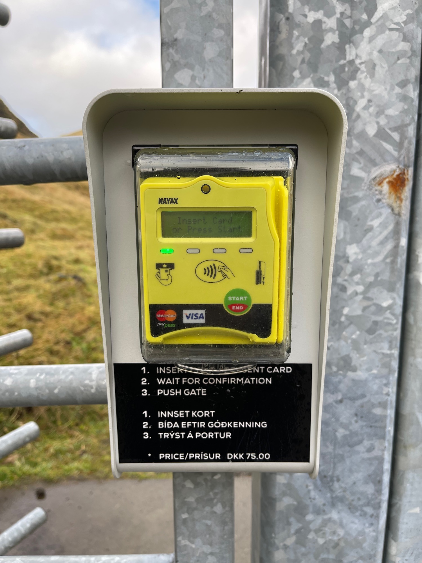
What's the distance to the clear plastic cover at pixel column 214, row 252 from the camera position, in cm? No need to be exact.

Depth: 38 cm.

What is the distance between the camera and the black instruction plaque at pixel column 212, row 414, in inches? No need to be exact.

Looks like 17 in.

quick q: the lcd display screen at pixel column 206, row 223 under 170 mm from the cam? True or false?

false

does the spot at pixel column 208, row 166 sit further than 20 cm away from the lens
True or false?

true

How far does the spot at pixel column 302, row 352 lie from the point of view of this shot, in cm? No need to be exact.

I'd say 41 cm.

